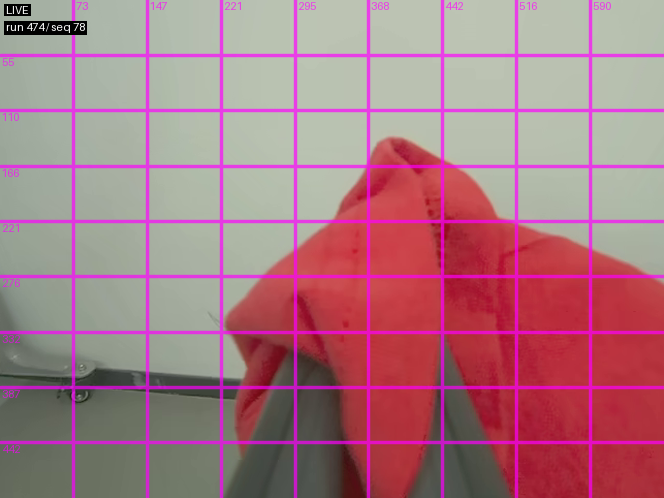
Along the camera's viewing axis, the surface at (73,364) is 43.3 in out.
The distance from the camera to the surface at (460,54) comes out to 26.5 in.
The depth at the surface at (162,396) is 42.7 in.
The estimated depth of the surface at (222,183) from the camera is 33.5 in.
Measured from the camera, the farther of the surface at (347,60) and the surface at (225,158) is the surface at (225,158).
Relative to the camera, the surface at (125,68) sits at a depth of 32.1 in.
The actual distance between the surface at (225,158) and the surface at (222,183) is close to 1.7 in.
